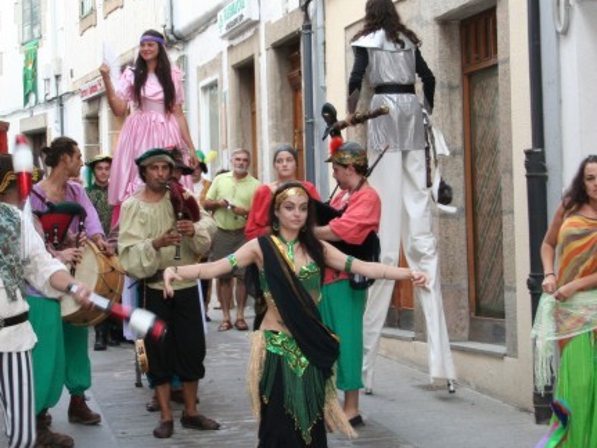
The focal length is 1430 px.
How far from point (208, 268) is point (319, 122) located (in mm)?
7480

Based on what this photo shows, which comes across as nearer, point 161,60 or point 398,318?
point 161,60

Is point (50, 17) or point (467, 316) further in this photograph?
point (50, 17)

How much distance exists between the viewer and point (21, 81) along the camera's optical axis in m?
31.4

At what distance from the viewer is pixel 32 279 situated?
6.55 metres

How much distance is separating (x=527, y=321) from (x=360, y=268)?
8.36ft

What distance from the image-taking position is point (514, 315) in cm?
1000

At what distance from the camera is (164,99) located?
11.0 metres

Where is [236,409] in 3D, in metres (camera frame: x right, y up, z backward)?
(-0.45, -1.34, -10.30)

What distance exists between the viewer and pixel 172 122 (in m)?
11.0

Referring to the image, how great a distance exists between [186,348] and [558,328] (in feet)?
8.95

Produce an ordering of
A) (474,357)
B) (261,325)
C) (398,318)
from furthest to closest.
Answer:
(398,318)
(474,357)
(261,325)

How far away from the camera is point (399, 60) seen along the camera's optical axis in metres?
10.2

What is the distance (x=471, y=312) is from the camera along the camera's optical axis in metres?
11.5

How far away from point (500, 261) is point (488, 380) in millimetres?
1069

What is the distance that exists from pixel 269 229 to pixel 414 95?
2786 mm

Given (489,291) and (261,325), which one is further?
(489,291)

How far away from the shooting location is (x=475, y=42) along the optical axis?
11423 mm

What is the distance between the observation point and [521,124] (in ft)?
32.3

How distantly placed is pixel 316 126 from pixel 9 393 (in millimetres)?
8463

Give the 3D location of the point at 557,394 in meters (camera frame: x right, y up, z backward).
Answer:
(1.38, -0.91, -7.68)

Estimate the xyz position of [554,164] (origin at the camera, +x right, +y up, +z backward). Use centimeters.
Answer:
(164, 38, -925)

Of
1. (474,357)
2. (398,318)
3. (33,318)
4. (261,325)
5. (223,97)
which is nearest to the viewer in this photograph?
(261,325)
